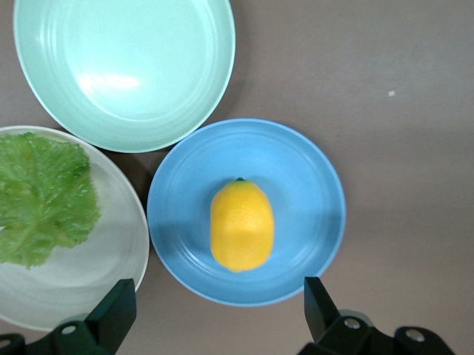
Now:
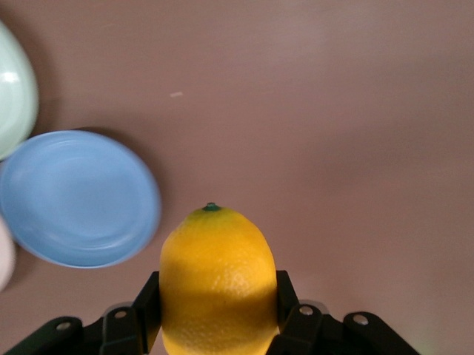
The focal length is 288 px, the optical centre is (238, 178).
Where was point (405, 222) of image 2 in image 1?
out of view
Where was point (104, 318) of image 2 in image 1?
on the gripper
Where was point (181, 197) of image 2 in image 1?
[352, 228]
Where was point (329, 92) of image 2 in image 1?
out of view
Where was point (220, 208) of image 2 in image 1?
moved
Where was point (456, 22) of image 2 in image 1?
out of view
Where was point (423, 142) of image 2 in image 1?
out of view
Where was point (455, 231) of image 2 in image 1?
out of view
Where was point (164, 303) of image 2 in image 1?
on the gripper
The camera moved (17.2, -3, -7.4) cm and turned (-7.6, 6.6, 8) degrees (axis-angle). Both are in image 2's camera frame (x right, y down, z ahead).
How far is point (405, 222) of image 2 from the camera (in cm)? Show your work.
Match in image 1: out of view, so can't triangulate
Depth by eye: about 46.5 cm
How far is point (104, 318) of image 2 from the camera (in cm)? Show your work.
Match in image 1: it moves with the camera, so can't triangulate
Depth by eye: about 11.0 cm
